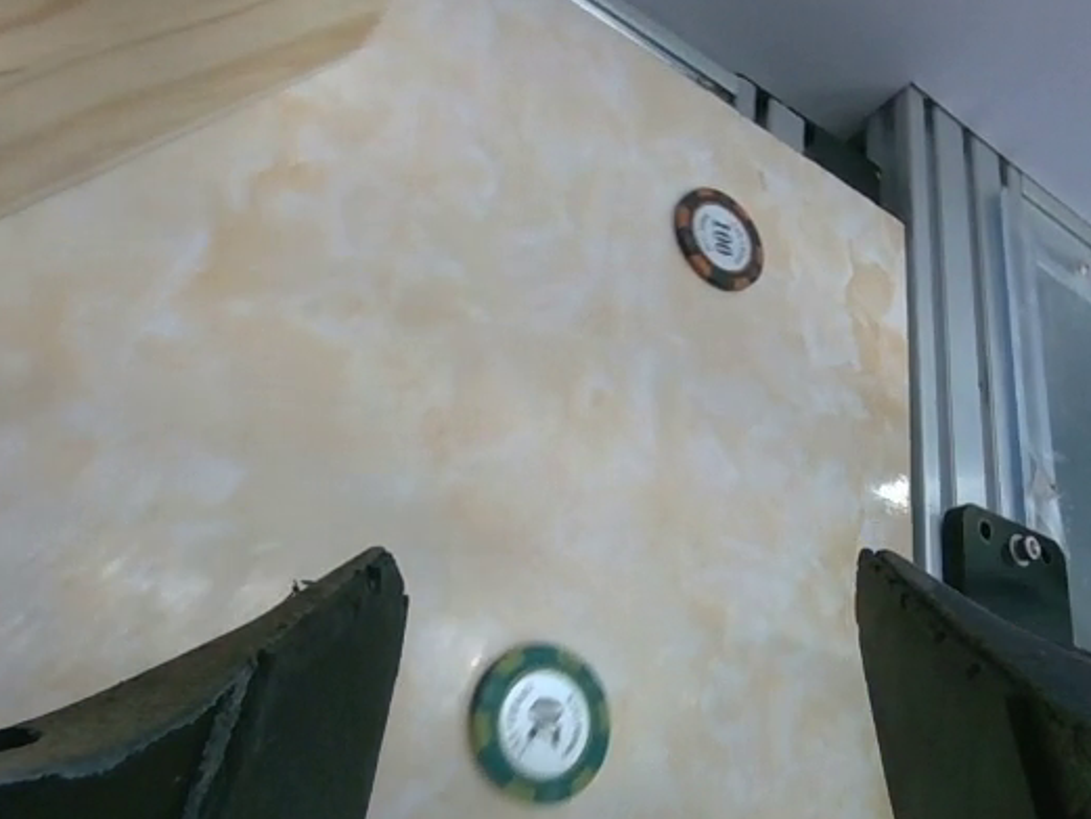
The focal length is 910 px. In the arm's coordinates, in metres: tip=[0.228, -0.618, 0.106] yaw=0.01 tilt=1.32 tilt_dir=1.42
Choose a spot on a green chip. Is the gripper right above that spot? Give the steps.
Green chip: pixel (537, 727)
Where the gripper would land: (433, 661)
Gap right in the image ~ 0.029 m
Gap up in the image ~ -0.014 m
Image right, in the arm's axes = (cos(yaw), sin(yaw)) = (cos(0.01), sin(0.01)) = (1.000, 0.010)
Image up, in the arm's axes = (-sin(yaw), cos(yaw)) = (-0.010, 1.000)
Move = gap right * image right + gap up * image up = 0.029 * (1.000, 0.010) + (-0.014) * (-0.010, 1.000) = (0.029, -0.014) m
Target = tip + move = (0.228, -0.618) + (0.029, -0.014) = (0.257, -0.632) m
Distance to move = sqrt(0.029**2 + (-0.014)**2) = 0.032 m
Lined up (within 0.02 m)? 0.032 >= 0.02, so no
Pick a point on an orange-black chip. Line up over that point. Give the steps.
Orange-black chip: pixel (715, 227)
Where the gripper would land: (433, 661)
Gap right in the image ~ 0.092 m
Gap up in the image ~ 0.163 m
Image right, in the arm's axes = (cos(yaw), sin(yaw)) = (cos(0.01), sin(0.01)) = (1.000, 0.010)
Image up, in the arm's axes = (-sin(yaw), cos(yaw)) = (-0.010, 1.000)
Move = gap right * image right + gap up * image up = 0.092 * (1.000, 0.010) + 0.163 * (-0.010, 1.000) = (0.090, 0.164) m
Target = tip + move = (0.228, -0.618) + (0.090, 0.164) = (0.318, -0.454) m
Distance to move = sqrt(0.090**2 + 0.164**2) = 0.187 m
Lined up before moving (within 0.02 m)? 0.187 >= 0.02, so no
